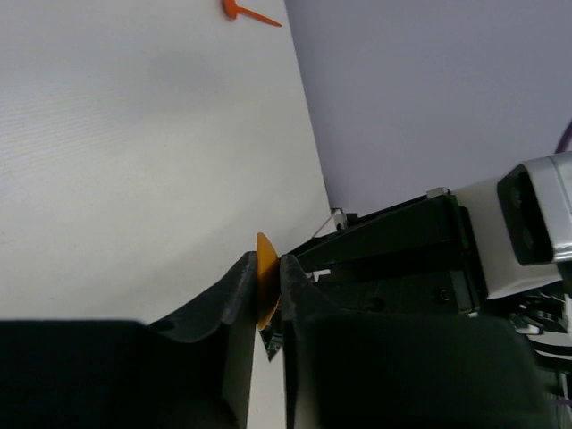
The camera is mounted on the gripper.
- deeper object, the spot at pixel (215, 180) vs the spot at pixel (457, 164): The spot at pixel (457, 164)
- camera depth of the spot at pixel (509, 34): 572 mm
- larger camera distance the spot at pixel (274, 351) or the spot at pixel (131, 133): The spot at pixel (274, 351)
- the spot at pixel (138, 71) camera range: 405 mm
